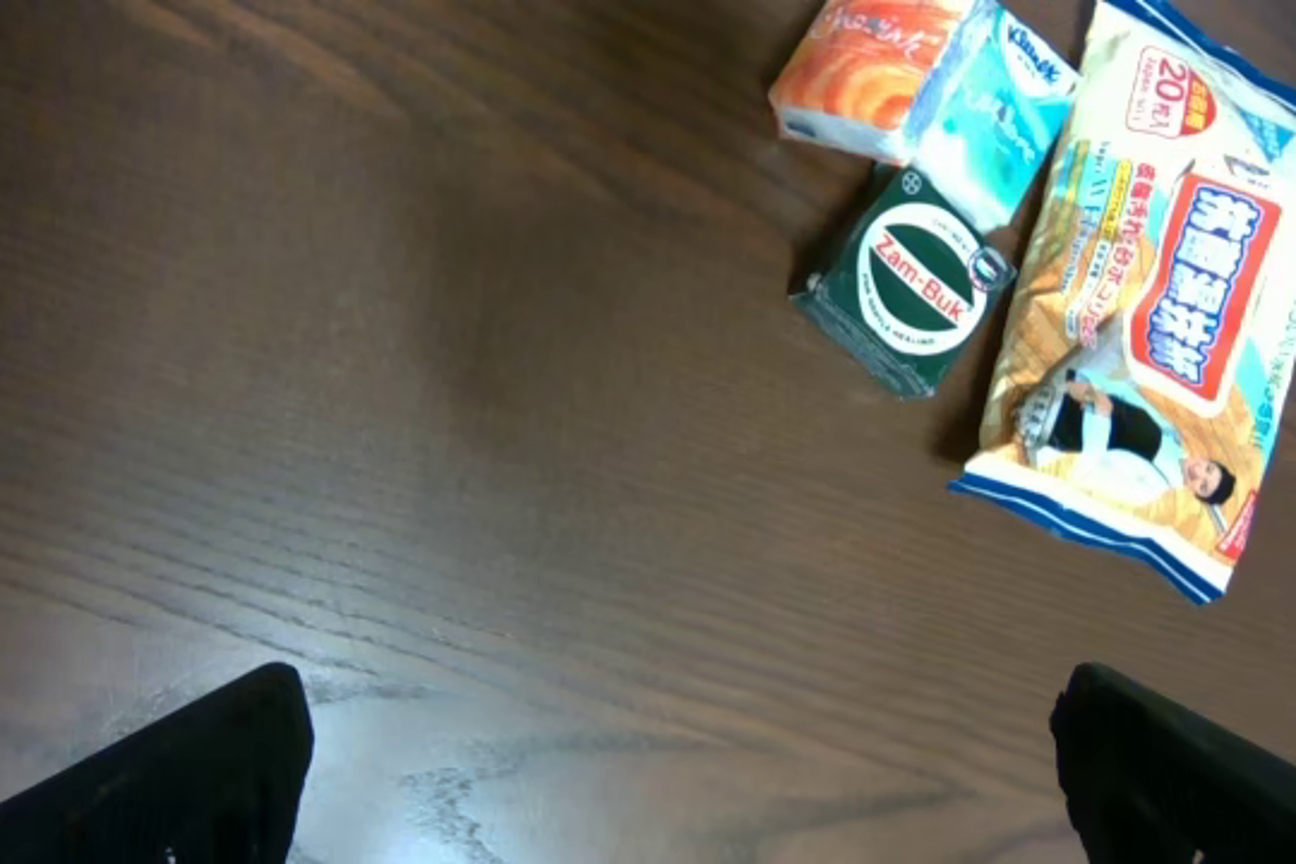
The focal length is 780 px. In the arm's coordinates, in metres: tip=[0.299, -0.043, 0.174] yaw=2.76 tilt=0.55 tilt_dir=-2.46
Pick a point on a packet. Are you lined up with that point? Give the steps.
Packet: at (1162, 296)
Going straight down, the gripper lands at: (517, 538)
Offset right in the image: about 0.240 m
Offset up in the image: about 0.094 m
Image right, in the arm's axes = (cos(yaw), sin(yaw)) = (cos(2.76), sin(2.76)) = (-0.928, 0.372)
Image up, in the arm's axes = (-sin(yaw), cos(yaw)) = (-0.372, -0.928)
Move = offset right * image right + offset up * image up = 0.240 * (-0.928, 0.372) + 0.094 * (-0.372, -0.928) = (-0.258, 0.002) m
Goal = tip + move = (0.299, -0.043) + (-0.258, 0.002) = (0.041, -0.041) m
Length of the move = sqrt((-0.258)^2 + 0.002^2) = 0.258 m
Lined up (within 0.02 m)? 0.258 >= 0.02, so no
